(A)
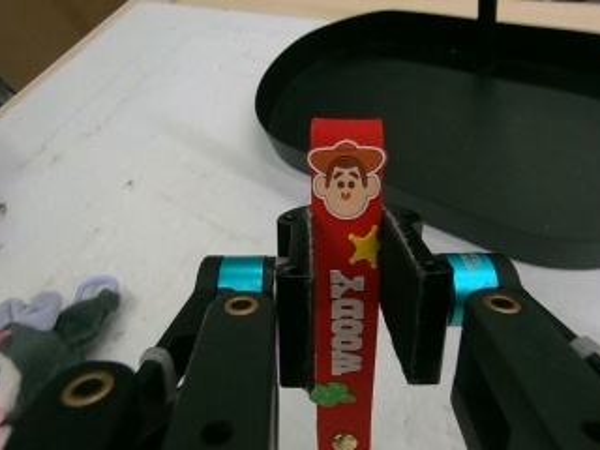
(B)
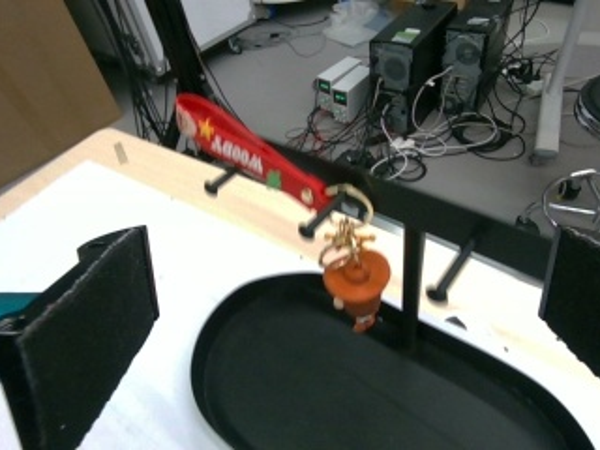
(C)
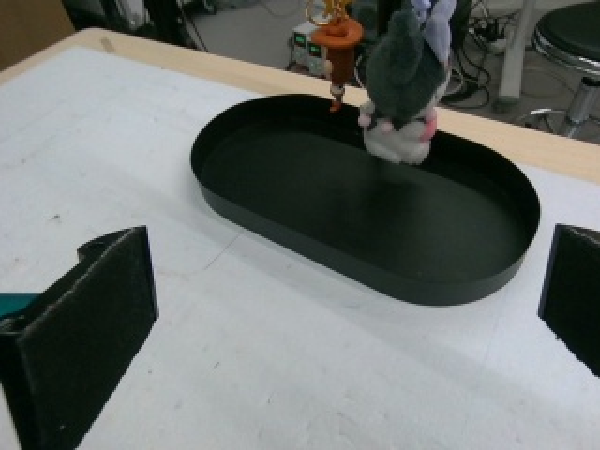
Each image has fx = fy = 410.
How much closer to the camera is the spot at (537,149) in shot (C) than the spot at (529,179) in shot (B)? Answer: 90.6 cm.
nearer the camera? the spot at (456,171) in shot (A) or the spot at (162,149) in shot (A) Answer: The spot at (456,171) in shot (A).
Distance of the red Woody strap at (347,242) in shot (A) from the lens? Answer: 8.4 cm.
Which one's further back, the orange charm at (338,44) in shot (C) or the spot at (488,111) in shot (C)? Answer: The spot at (488,111) in shot (C).
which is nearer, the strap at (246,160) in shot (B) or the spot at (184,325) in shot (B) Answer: The strap at (246,160) in shot (B).
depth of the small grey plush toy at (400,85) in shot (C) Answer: 27.4 cm.
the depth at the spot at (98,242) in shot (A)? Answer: 32.8 cm.
